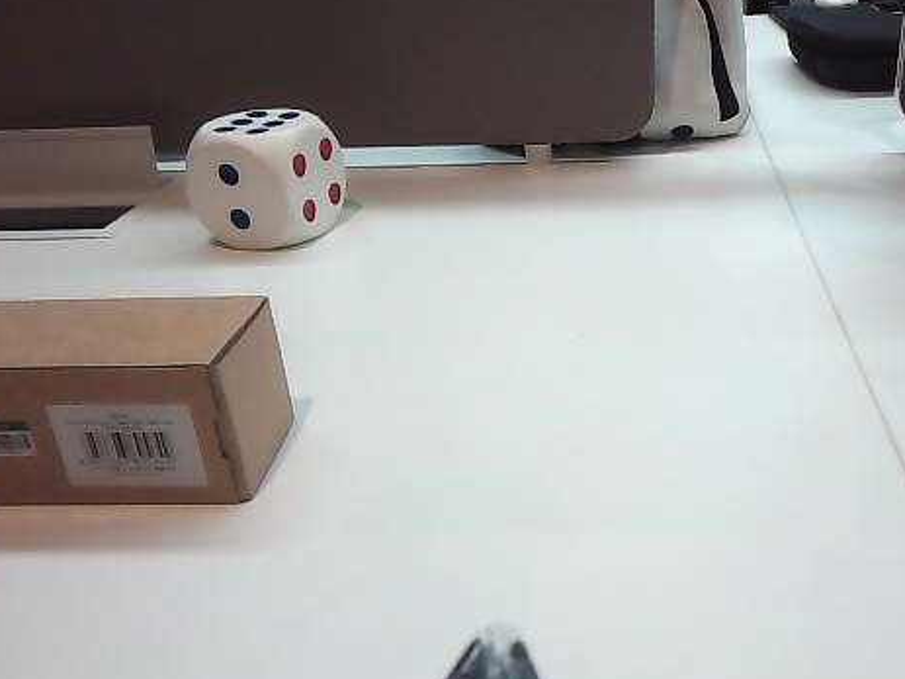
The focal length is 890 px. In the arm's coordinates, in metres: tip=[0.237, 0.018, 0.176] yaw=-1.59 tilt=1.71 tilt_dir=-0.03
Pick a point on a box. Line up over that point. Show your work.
Box: at (112, 396)
Going straight down, the gripper lands: below the picture
Gap right in the picture ≈ -0.187 m
Gap up in the picture ≈ 0.232 m
Picture right, in the arm's axes = (cos(yaw), sin(yaw)) = (cos(-1.59), sin(-1.59)) = (-0.019, -1.000)
Picture up, in the arm's axes = (-sin(yaw), cos(yaw)) = (1.000, -0.019)
Move = gap right × picture right + gap up × picture up = -0.187 × (-0.019, -1.000) + 0.232 × (1.000, -0.019) = (0.236, 0.183) m
Goal = tip + move = (0.237, 0.018) + (0.236, 0.183) = (0.473, 0.201) m
Length of the move = √(0.236² + 0.183²) = 0.299 m
Already lined up (within 0.02 m)? 0.299 ≥ 0.02, so no
